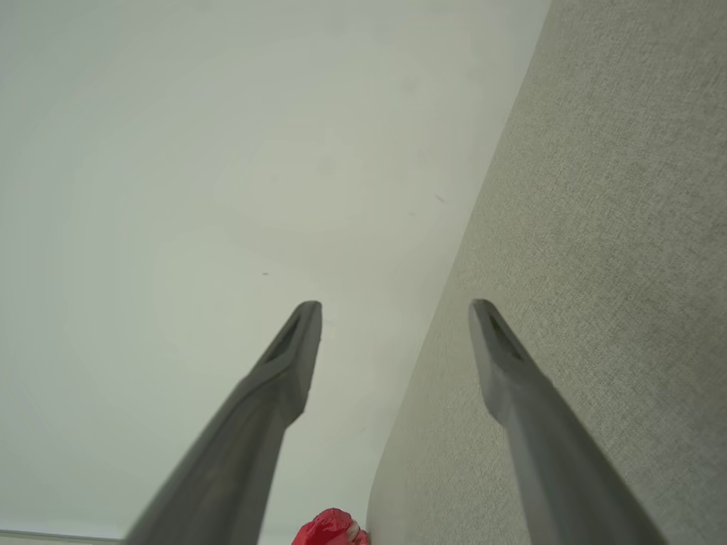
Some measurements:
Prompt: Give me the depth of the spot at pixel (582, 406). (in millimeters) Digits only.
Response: 162

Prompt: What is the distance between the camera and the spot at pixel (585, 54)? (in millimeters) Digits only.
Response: 212

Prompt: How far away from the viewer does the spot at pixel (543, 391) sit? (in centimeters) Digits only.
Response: 7.2

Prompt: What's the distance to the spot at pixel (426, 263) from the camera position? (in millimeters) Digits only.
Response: 590

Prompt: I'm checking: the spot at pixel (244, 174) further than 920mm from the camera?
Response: no

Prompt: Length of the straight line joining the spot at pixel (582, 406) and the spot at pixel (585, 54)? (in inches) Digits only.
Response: 8.2

